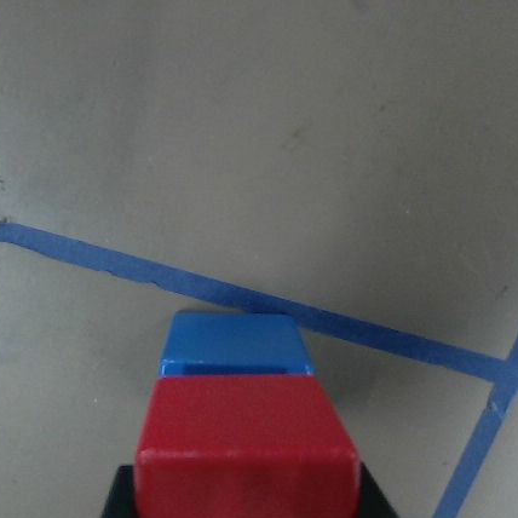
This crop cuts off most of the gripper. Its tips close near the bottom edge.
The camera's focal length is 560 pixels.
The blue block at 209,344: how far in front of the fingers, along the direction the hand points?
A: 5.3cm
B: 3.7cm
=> B
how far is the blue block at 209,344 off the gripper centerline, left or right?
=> left 0.8cm
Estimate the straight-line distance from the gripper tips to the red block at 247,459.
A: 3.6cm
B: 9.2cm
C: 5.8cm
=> A
